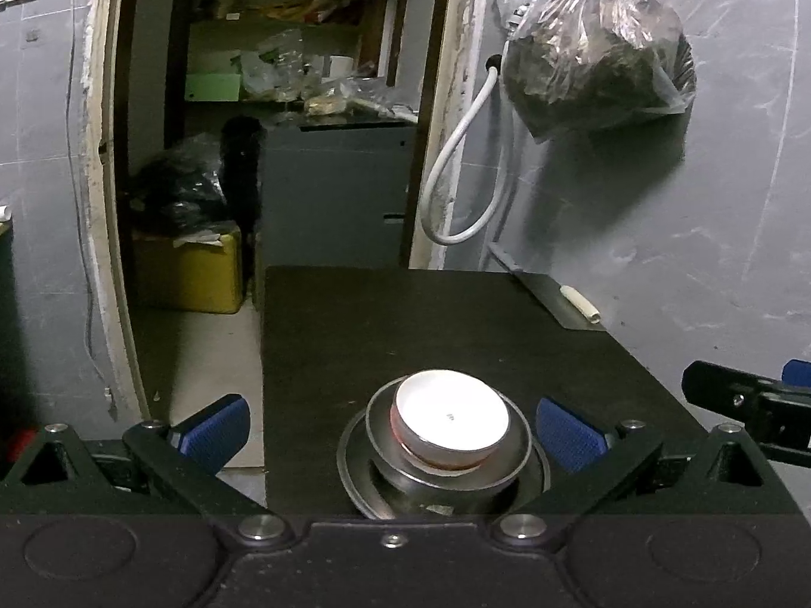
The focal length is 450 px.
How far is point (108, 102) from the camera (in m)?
0.69
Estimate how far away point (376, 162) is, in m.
1.25
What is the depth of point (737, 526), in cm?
4.6
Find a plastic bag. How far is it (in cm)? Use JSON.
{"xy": [595, 56], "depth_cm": 43.4}
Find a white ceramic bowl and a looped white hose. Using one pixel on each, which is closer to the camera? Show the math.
White ceramic bowl: pixel (449, 416), depth ~ 30.9 cm
Looped white hose: pixel (485, 91), depth ~ 77.3 cm
Comparison: 30.9 < 77.3
Answer: white ceramic bowl
